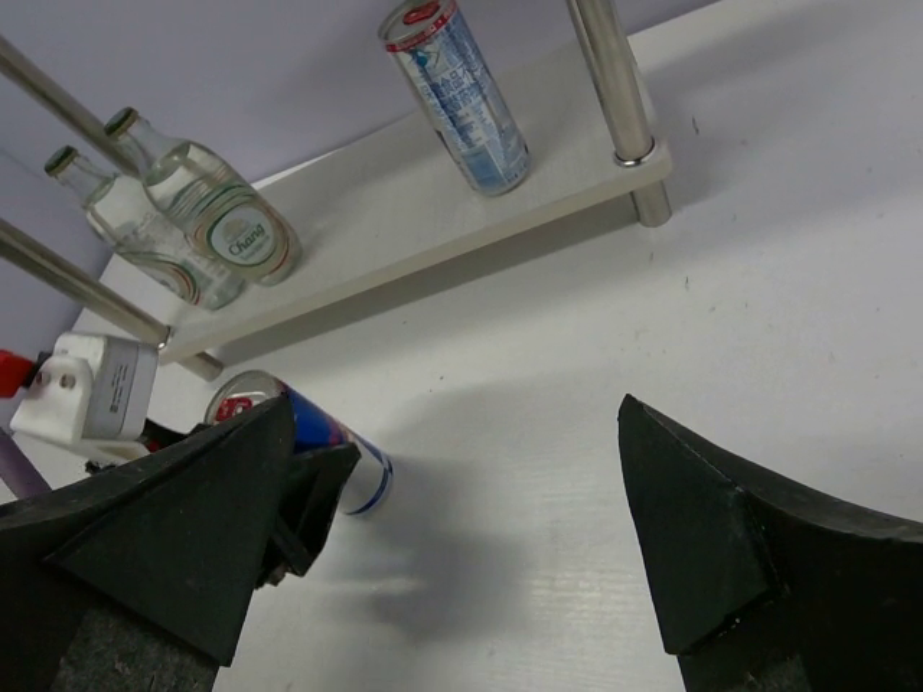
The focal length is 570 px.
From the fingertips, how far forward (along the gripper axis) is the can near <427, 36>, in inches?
10.6 inches
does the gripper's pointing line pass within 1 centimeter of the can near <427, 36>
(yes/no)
No
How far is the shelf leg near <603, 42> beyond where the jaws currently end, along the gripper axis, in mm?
250 millimeters
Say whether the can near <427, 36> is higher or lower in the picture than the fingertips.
Higher
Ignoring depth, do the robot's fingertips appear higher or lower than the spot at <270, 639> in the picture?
Higher
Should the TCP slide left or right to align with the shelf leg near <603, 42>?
Right
